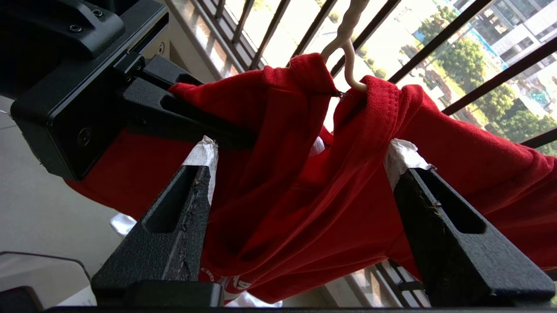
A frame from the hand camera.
### Order pixel (13, 184) and pixel (176, 129) by distance to the camera: which is closest?
pixel (176, 129)

### Please tell me the depth of pixel (112, 67) as seen from the camera.
roughly 16.8cm

### How far is it from pixel (143, 106) over to pixel (176, 129)?
roughly 2.2cm

### Tell me how far into the scene pixel (143, 106) sits, measured from the camera.
roughly 16.7cm

### Pixel (86, 117) from pixel (112, 67), distance?
roughly 3.4cm

### Of pixel (51, 109) and pixel (105, 50), is the latter farther from the camera? (yes/no)
yes

### How far from the camera would you say pixel (86, 117) is?
roughly 15.7cm

